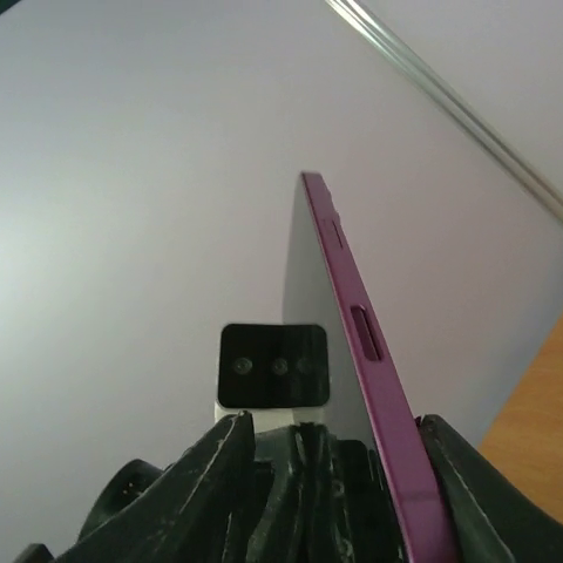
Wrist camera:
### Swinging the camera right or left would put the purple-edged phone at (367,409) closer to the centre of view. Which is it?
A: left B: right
B: right

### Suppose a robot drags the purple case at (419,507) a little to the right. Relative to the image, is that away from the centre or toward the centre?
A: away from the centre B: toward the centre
A: away from the centre

